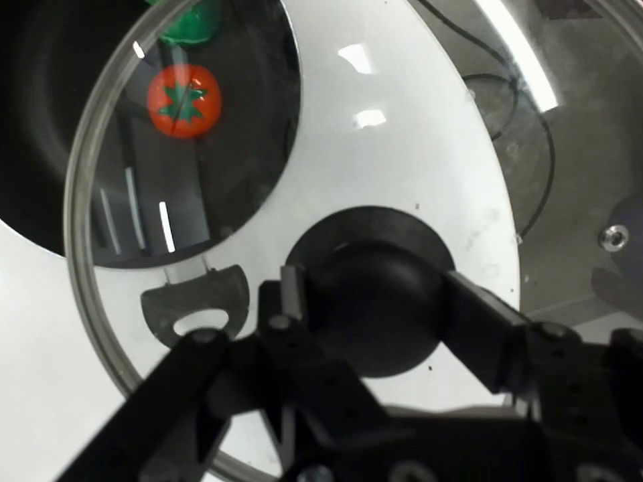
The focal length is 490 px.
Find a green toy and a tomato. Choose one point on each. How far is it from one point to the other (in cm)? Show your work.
Green toy: at (192, 29), depth ≈ 36.6 cm
Tomato: at (183, 94), depth ≈ 37.9 cm
Offset in the image plane ≈ 4.6 cm
Depth offset = 37.9 − 36.6 = 1.3 cm
Total distance = √(offset in the image plane² + depth offset²) = √(4.6² + 1.3²) = 4.8 cm
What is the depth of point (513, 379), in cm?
10.7
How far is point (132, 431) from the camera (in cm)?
8.9
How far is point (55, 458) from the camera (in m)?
0.514
